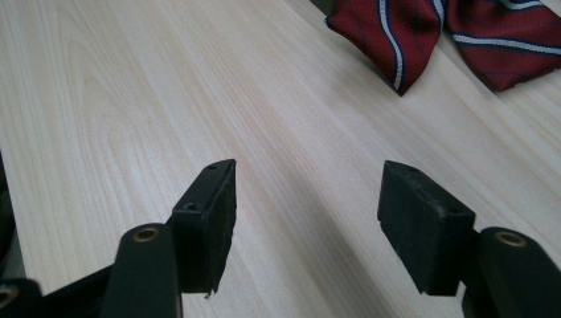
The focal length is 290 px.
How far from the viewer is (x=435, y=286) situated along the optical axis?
0.073 m

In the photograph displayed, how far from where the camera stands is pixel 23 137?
0.617 ft

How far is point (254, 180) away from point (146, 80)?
105 millimetres

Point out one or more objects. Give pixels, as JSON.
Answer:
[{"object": "striped red bow tie", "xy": [389, 33]}]

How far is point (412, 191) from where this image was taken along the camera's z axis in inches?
3.14

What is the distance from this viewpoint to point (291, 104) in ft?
0.562

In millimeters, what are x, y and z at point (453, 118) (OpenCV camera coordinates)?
(95, -22, 156)

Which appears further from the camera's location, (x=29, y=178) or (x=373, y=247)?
(x=29, y=178)

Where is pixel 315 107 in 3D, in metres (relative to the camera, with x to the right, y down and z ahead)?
(0.021, -0.030, 0.168)

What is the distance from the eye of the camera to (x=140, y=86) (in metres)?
0.190

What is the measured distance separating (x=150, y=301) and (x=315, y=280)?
3.96 inches

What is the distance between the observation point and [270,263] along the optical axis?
0.463ft

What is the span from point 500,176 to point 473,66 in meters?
0.065

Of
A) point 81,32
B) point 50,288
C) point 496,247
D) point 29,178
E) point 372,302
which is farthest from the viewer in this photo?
point 81,32

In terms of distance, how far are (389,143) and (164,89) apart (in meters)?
0.143

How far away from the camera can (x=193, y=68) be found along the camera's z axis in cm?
18.9

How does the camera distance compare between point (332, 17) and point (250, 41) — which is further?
point (250, 41)

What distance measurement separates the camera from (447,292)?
0.239 feet
